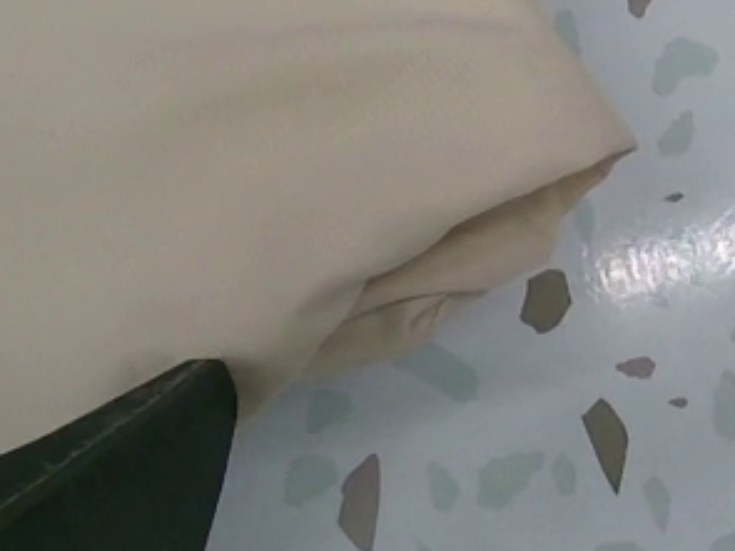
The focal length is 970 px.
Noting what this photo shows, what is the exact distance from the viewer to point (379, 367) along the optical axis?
29.4 centimetres

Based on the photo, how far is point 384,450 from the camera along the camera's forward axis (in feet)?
0.96

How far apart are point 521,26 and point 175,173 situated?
62 millimetres

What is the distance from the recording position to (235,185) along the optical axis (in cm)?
15.6

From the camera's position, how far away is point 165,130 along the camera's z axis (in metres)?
0.16

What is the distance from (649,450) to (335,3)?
173 mm

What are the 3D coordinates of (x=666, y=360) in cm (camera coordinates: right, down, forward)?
(8.8, 2.5, 27.7)

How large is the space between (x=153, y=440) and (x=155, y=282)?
1.42 inches

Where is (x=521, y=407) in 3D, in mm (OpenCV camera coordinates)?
(46, 39, 285)

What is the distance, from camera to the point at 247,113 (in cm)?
15.9

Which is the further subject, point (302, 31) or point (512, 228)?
point (512, 228)

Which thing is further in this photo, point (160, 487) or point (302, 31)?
point (302, 31)

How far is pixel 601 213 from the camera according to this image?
28.4 centimetres

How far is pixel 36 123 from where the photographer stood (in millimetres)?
162

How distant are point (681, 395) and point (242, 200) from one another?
17.0 cm

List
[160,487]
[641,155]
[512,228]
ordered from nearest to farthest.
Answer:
[160,487]
[512,228]
[641,155]

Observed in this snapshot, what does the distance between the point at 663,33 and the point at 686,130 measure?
0.102 feet

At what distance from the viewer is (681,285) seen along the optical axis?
278mm

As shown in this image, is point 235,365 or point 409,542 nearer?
point 235,365

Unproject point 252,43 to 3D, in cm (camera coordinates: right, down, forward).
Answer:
(-1.8, -3.8, 16.2)

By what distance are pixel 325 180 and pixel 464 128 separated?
2.4 cm

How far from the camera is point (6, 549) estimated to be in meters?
0.09

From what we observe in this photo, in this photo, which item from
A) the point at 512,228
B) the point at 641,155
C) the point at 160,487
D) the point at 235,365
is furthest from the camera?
the point at 641,155
